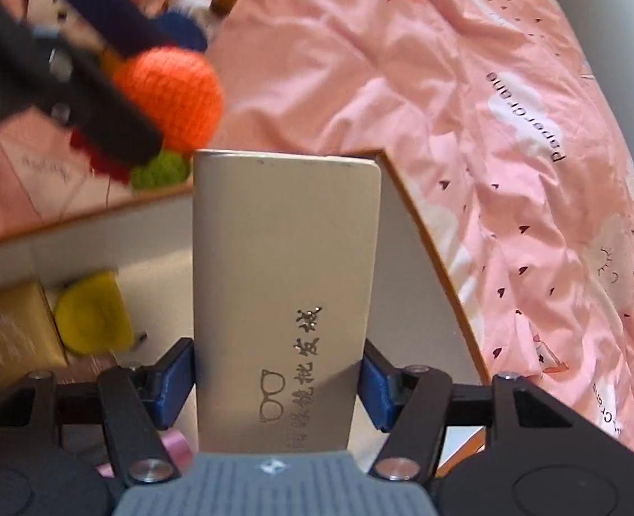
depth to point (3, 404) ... 6.3 cm
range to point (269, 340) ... 10.7 cm
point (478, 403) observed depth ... 8.5 cm
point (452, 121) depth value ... 43.0 cm
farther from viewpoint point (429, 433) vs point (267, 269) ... point (267, 269)
